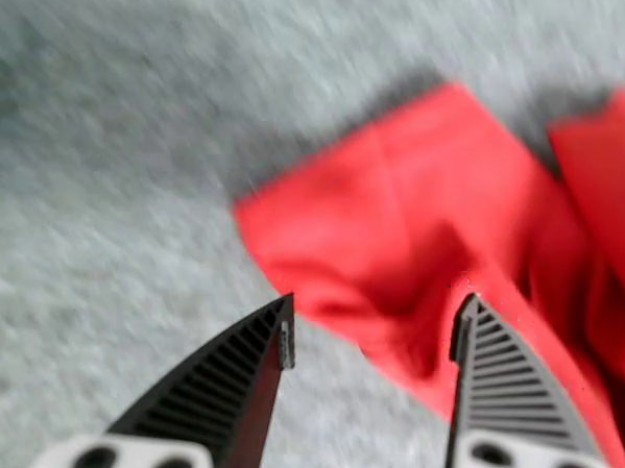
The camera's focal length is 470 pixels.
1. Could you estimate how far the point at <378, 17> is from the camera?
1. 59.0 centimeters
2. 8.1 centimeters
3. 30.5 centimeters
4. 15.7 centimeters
4
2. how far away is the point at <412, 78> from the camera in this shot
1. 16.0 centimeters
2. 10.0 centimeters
1
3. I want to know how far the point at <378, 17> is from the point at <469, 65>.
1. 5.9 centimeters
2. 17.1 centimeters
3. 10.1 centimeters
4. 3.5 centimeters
4
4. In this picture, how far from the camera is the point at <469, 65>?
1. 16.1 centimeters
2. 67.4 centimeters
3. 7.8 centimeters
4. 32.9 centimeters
1
